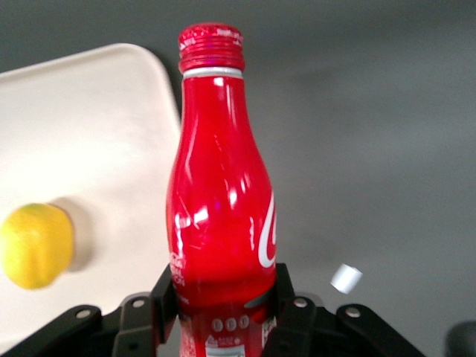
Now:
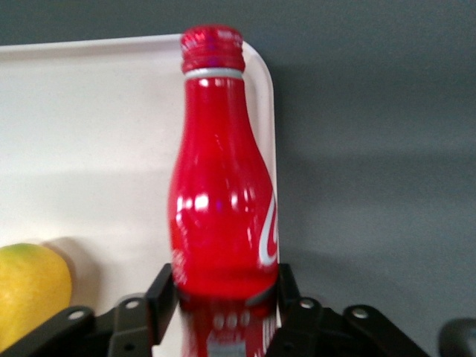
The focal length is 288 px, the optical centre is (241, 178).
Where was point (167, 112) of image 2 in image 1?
[106, 100]
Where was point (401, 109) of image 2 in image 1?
[257, 70]
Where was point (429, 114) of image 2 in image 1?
[276, 69]
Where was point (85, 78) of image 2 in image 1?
[45, 87]
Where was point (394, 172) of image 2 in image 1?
[262, 112]
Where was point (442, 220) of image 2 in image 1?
[299, 138]
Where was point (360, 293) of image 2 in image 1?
hidden
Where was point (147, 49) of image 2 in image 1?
[82, 60]
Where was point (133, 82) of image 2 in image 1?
[78, 84]
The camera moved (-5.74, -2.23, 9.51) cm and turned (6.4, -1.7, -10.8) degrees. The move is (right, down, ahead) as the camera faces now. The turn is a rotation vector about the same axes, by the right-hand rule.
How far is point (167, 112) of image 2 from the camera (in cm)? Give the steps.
Same point in image 1: (106, 100)
Lens distortion: small
With the camera's turn undone = (106, 100) rotated by (-6.4, 1.7, 10.8) degrees = (133, 112)
Shift in x = 133 - 167 = -34 px
Pixels from centre = 133 - 241 = -108 px
Depth = (focal length · move right - pixels from centre · move ahead) / shift = (288 · (-5.74) - (-108) · 9.51) / (-34) = (-1653.12 - (-1027.08)) / (-34) = -626.04 / (-34) = 18.4 cm
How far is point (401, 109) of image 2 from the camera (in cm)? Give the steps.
Same point in image 1: (257, 70)
Lens distortion: small
With the camera's turn undone = (257, 70) rotated by (-6.4, 1.7, 10.8) degrees = (281, 110)
Shift in x = 281 - 401 = -120 px
Pixels from centre = 281 - 241 = 40 px
Depth = (focal length · move right - pixels from centre · move ahead) / shift = (288 · (-5.74) - 40 · 9.51) / (-120) = (-1653.12 - 380.4) / (-120) = -2033.52 / (-120) = 16.9 cm
